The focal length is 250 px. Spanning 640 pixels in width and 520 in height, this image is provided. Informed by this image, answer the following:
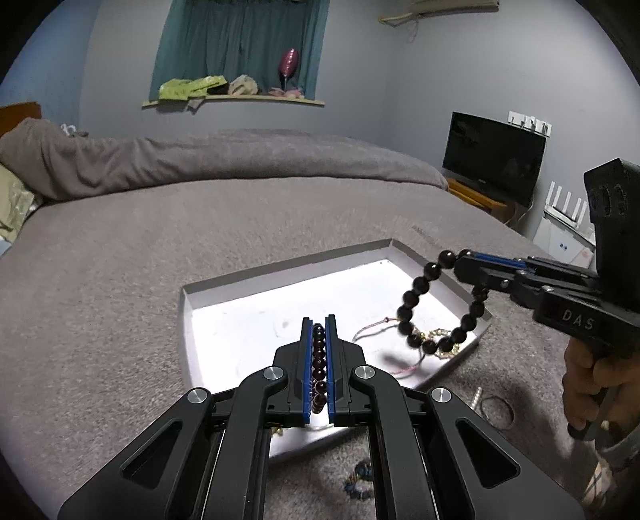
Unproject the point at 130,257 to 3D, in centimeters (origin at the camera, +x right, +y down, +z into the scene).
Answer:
(-30.3, -0.6, 31.0)

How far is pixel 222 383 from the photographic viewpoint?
0.18m

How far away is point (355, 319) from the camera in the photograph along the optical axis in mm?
262

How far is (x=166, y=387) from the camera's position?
163 mm

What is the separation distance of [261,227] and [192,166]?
388 millimetres

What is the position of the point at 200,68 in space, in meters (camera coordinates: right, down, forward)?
(-1.213, -1.957, 1.717)

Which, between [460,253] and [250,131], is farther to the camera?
[250,131]

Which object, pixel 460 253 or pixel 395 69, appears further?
pixel 395 69

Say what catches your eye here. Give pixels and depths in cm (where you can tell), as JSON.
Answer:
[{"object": "thin pink cord bracelet", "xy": [380, 326]}, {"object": "thin metal bangle", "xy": [496, 412]}, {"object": "grey blanket", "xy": [168, 256], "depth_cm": 32.7}, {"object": "shallow white tray", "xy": [288, 265], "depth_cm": 28.7}]

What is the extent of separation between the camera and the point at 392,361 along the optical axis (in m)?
0.22

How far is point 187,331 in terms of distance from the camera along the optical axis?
20.5 centimetres

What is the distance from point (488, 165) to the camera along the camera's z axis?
47.01 inches

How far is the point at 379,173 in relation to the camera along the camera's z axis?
824 mm

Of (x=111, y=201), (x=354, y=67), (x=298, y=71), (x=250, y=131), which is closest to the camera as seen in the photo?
(x=111, y=201)

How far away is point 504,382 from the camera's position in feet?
0.61

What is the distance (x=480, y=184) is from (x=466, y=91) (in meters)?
0.81

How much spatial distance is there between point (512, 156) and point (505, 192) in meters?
0.23

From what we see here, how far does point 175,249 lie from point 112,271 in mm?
114
